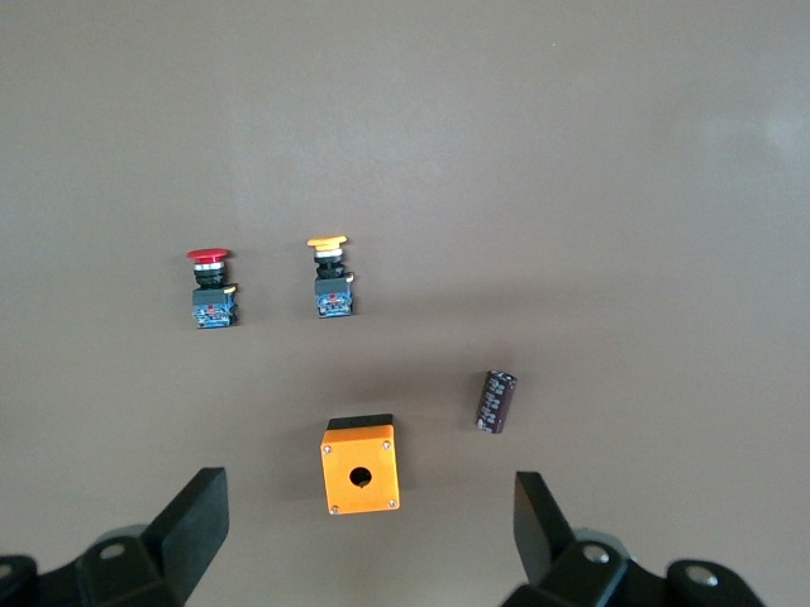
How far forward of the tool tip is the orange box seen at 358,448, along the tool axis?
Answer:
Roughly 307 millimeters ahead of the tips.
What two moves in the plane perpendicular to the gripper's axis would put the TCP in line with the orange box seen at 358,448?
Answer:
Move the gripper 35 millimeters left and 117 millimeters down.
